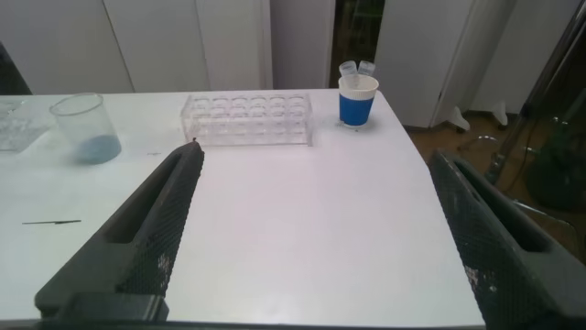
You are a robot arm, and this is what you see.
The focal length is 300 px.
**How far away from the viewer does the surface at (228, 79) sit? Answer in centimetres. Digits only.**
136.0

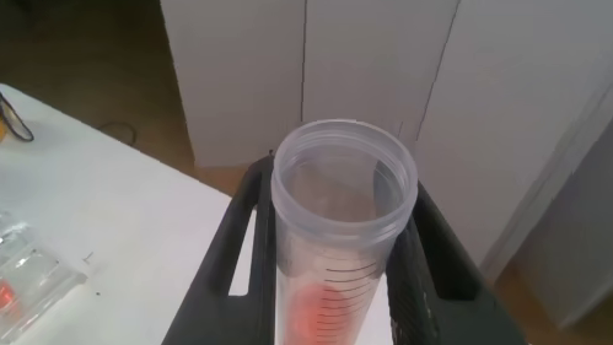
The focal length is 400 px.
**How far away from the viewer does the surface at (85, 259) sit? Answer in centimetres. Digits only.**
40.7

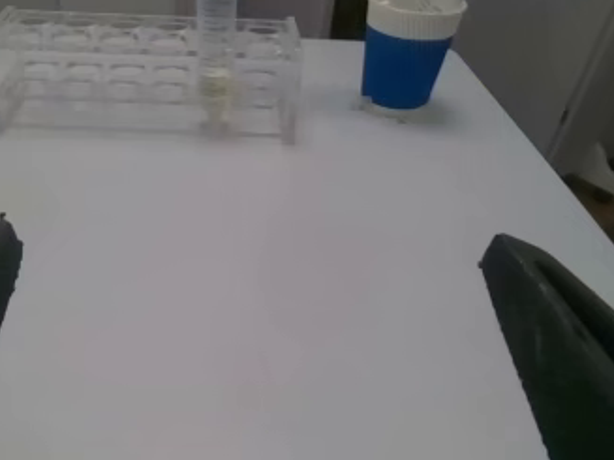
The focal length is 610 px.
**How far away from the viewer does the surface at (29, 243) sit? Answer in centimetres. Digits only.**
35.0

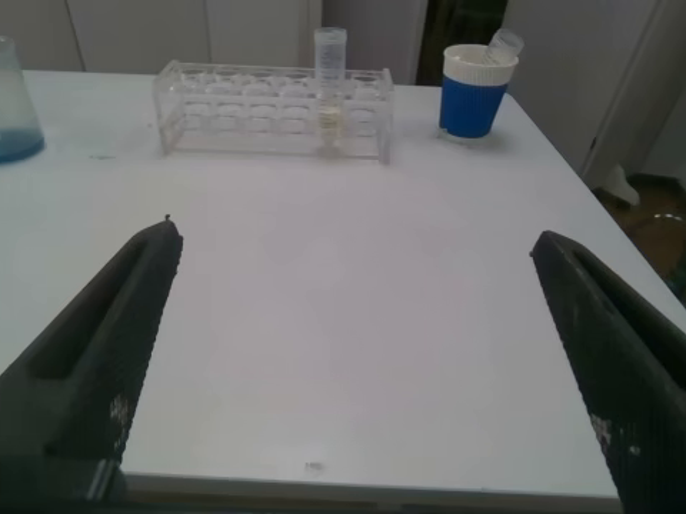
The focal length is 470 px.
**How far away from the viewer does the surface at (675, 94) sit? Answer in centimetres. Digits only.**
169.3

